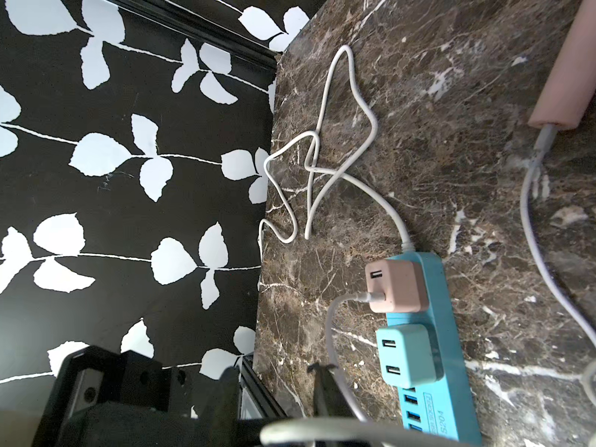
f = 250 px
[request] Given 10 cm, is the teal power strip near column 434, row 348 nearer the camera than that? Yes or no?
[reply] no
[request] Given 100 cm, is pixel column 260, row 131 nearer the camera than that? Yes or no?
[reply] yes
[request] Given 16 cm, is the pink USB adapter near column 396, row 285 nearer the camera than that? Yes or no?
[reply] no
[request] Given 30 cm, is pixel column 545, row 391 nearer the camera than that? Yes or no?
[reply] yes
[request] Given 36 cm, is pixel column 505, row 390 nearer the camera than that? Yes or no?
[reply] yes
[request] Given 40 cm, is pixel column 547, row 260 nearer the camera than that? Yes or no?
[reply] yes
